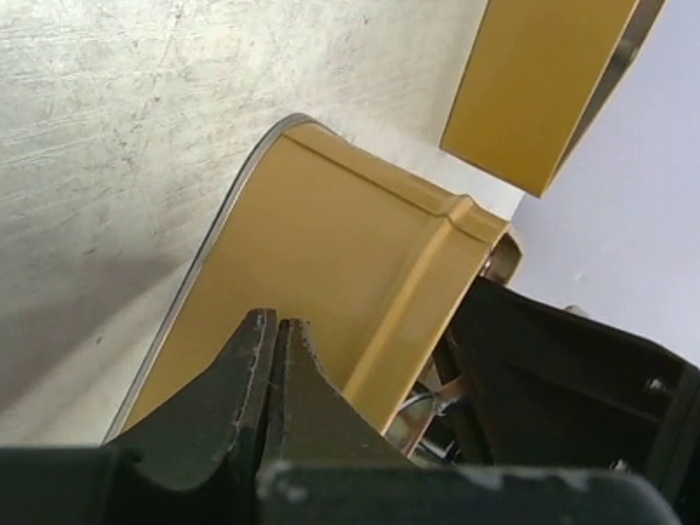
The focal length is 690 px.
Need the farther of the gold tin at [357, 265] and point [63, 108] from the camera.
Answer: The gold tin at [357, 265].
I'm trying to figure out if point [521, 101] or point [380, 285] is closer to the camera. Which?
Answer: Point [380, 285].
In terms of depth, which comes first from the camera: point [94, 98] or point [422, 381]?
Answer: Point [94, 98].
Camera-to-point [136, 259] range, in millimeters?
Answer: 137 millimetres.
